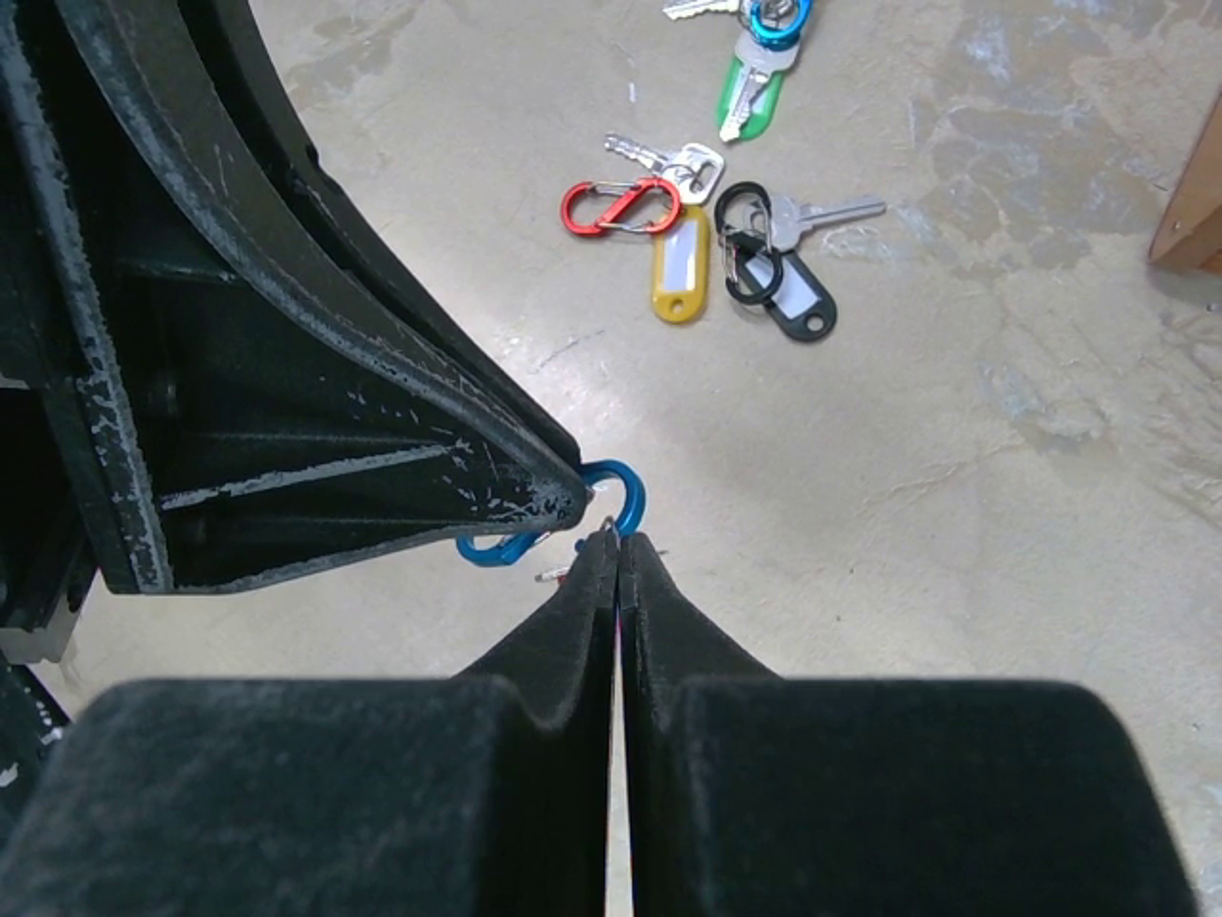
Using a camera-centered coordinate system with x right, y down, z forward, where is the red S-clip, in inches?
0.1, -4.4, 11.9
If the camera's axes are x right, y down, z forward, what are the coordinates of the blue clip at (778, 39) relative to the camera, in inches?
2.4, -6.7, 11.6
